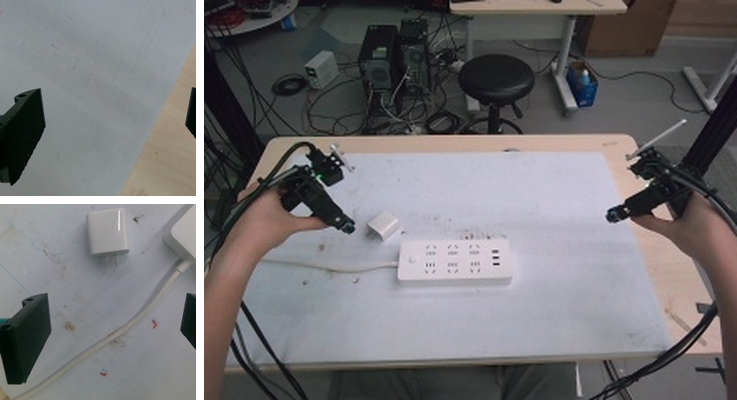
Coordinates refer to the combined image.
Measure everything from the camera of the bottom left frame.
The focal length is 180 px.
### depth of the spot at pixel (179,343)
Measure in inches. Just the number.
8.9

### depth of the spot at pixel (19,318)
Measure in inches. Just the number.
3.1

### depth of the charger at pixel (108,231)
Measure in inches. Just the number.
7.9

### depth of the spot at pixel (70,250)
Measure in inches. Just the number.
9.2

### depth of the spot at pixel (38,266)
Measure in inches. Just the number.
9.5

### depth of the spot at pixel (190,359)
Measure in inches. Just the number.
8.9

